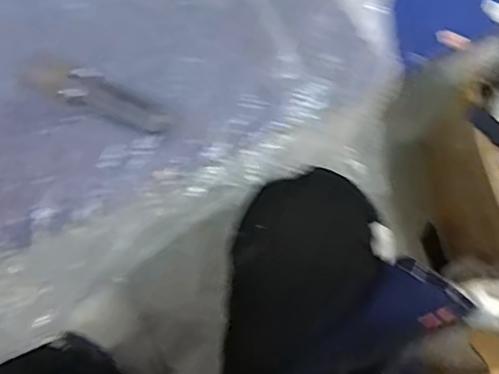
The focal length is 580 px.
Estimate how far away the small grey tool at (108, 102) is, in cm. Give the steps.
Edges: (28, 69), (172, 126)
Physical span across the line of sight ≈ 9.7 cm
Apparent span = √((172 - 28)² + (126 - 69)²) = 155 px
Depth = focal length × physical span / apparent span = 580 × 9.7 / 155 = 36.3 cm
